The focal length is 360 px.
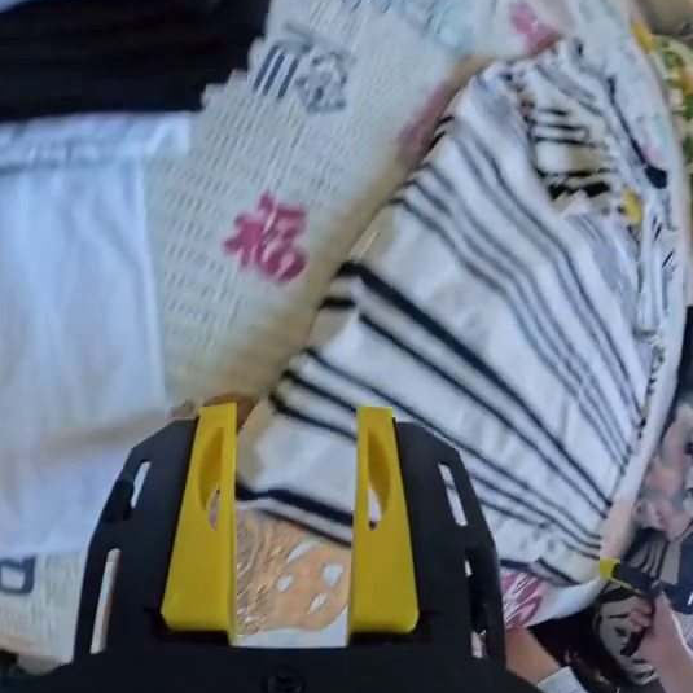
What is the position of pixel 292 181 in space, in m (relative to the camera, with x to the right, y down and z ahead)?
(-0.029, -0.097, 0.203)

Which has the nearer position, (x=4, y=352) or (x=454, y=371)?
(x=4, y=352)

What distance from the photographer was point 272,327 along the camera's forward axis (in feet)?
0.669

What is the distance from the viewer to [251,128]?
0.189 metres

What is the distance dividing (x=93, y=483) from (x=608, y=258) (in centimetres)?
52.5

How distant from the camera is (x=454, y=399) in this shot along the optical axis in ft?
0.845

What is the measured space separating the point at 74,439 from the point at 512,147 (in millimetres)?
380

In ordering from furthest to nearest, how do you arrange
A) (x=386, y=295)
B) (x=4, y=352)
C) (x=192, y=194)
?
(x=386, y=295)
(x=192, y=194)
(x=4, y=352)

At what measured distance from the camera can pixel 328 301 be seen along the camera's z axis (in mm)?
216

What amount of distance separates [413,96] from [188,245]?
19.9cm

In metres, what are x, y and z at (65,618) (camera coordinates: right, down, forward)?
(-0.170, 0.164, 0.137)

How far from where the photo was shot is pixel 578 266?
13.29 inches

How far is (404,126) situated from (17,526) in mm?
339

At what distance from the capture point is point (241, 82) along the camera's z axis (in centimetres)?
18.3

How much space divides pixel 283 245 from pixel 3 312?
0.149m

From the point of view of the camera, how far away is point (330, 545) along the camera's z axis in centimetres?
22.5

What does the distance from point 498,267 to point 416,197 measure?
89mm

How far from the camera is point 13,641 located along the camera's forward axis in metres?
0.114

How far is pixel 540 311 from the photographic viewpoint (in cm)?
30.5

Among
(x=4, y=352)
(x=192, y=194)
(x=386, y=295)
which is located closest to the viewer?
(x=4, y=352)

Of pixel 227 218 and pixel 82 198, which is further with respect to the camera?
pixel 227 218

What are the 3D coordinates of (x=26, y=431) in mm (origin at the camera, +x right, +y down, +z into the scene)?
(-144, 34, 121)

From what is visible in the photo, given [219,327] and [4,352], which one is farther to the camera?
[219,327]
